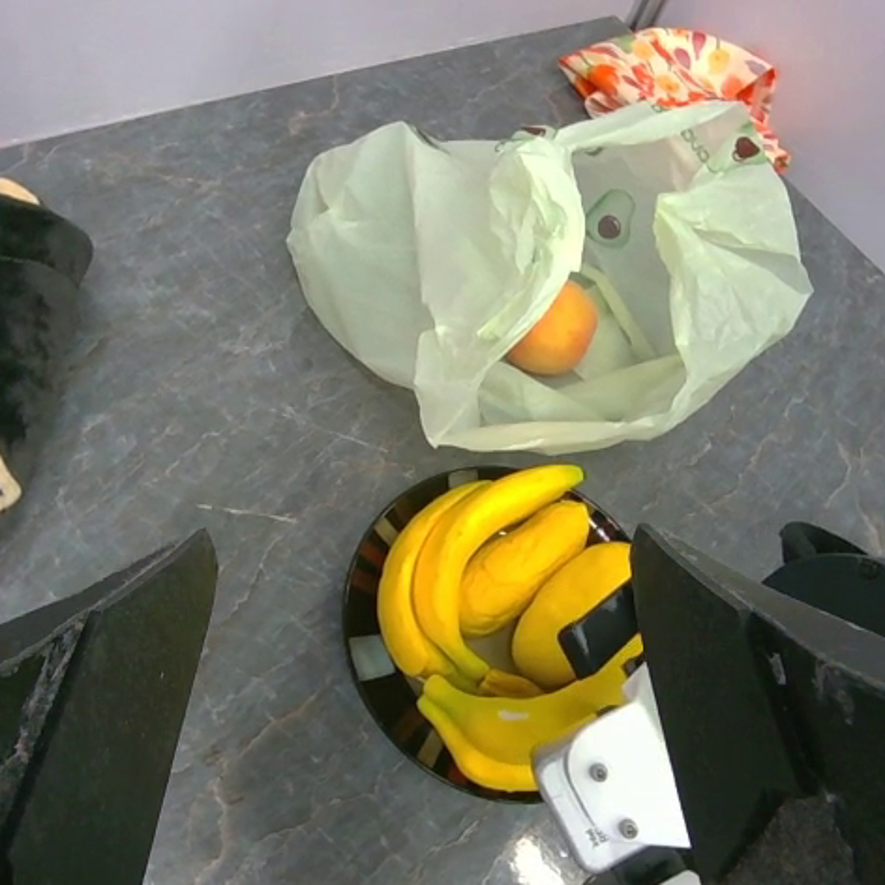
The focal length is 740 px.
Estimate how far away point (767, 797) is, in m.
0.089
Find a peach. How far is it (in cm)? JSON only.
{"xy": [554, 345], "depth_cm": 56.5}
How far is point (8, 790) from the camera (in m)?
0.076
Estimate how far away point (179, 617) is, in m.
0.127
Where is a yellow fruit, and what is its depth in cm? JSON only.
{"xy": [512, 567], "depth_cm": 46.8}
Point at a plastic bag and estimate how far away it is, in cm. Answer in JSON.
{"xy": [432, 248], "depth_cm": 45.9}
